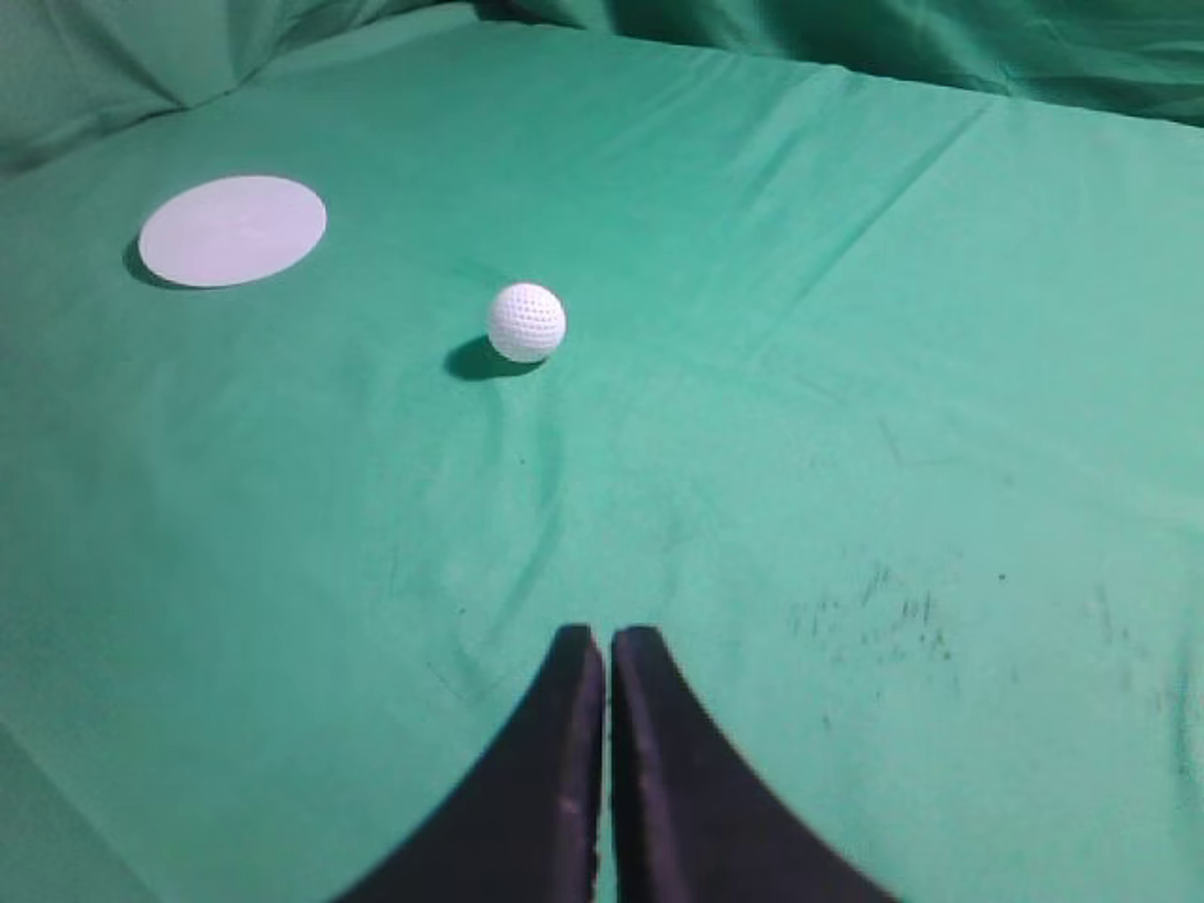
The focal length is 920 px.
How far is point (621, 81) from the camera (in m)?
0.762
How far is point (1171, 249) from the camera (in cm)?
48.9
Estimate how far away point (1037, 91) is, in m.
0.675
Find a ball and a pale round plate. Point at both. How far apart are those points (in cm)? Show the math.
Ball: pixel (523, 315), depth ≈ 45.4 cm
Pale round plate: pixel (236, 230), depth ≈ 63.1 cm
Offset across the image ≈ 22.4 cm
Depth offset = 63.1 - 45.4 = 17.7 cm
Distance = √(offset across the image² + depth offset²) = √(22.4² + 17.7²) = 28.5 cm
